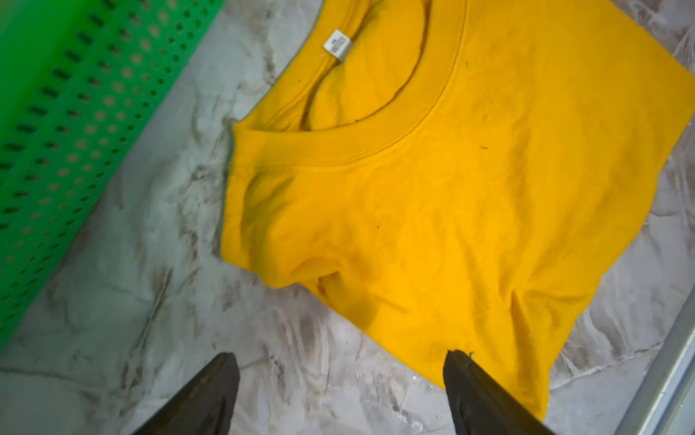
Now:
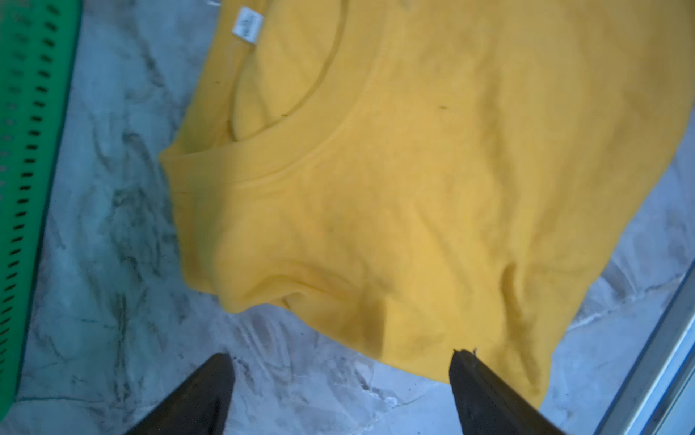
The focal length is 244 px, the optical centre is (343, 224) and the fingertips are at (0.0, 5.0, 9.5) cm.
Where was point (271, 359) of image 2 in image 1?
[309, 365]
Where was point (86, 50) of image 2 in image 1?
[213, 39]
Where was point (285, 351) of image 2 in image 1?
[325, 358]
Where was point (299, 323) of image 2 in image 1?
[346, 330]
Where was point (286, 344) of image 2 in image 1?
[329, 351]
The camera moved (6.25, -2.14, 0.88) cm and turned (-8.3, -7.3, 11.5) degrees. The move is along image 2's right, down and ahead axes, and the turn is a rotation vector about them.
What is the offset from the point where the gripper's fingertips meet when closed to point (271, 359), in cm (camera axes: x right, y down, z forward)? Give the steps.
In image 1: (309, 365)
Lens distortion: small
Corrected for the turn = (309, 365) rotated by (8.3, 7.3, -11.5) degrees = (365, 322)
Shift in x = 365 - 271 = 94 px
Pixels from centre = 365 - 343 = 22 px
Depth = (focal length * move right - pixels from centre * move ahead) / shift = (244 * 6.25 - 22 * 0.88) / 94 = (1525 - 19.36) / 94 = 1505.64 / 94 = 16.0 cm
Right of the camera: about -4.8 cm
Down from the camera: about 8.3 cm
Offset = (right, down, depth) - fingertips = (-4.8, 8.3, 16.0) - (0.0, 5.0, 9.5) = (-4.8, 3.3, 6.5) cm
If I closed now, would that point be between the fingertips? no
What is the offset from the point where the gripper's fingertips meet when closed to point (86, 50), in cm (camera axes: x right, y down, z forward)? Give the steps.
In image 1: (213, 39)
Lens distortion: small
Corrected for the turn = (213, 39) rotated by (8.3, 7.3, -11.5) degrees = (199, 23)
Shift in x = 199 - 86 = 113 px
Pixels from centre = 199 - 343 = -144 px
Depth = (focal length * move right - pixels from centre * move ahead) / shift = (244 * 6.25 - (-144) * 0.88) / 113 = (1525 - (-126.72)) / 113 = 1651.72 / 113 = 14.6 cm
Right of the camera: about -15.4 cm
Down from the camera: about -9.8 cm
Offset = (right, down, depth) - fingertips = (-15.4, -9.8, 14.6) - (0.0, 5.0, 9.5) = (-15.4, -14.8, 5.1) cm
If I closed now, would that point be between the fingertips? no
